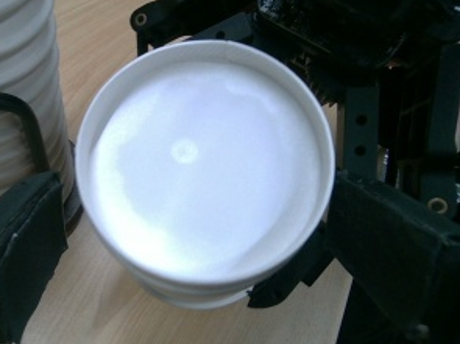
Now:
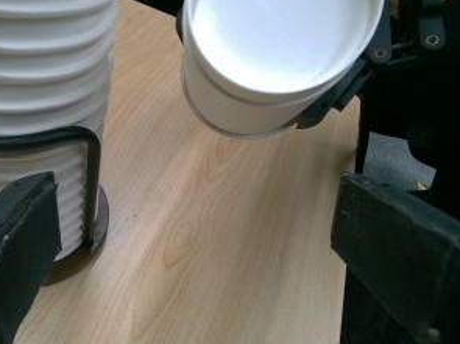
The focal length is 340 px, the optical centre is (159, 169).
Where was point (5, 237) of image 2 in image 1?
on the gripper
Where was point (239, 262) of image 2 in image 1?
hidden
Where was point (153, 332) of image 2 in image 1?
[119, 321]
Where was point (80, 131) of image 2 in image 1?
[3, 98]
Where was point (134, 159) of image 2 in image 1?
hidden
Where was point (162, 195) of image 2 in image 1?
hidden
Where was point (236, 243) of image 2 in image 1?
hidden
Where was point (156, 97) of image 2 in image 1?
hidden
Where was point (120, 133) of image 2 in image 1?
hidden
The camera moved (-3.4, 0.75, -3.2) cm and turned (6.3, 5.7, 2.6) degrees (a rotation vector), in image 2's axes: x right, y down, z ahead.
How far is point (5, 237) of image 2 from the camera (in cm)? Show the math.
Match in image 1: it moves with the camera, so can't triangulate
Estimated depth ≈ 7.0 cm
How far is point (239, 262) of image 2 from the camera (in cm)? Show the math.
Match in image 1: hidden, so can't triangulate
Estimated depth ≈ 26.2 cm
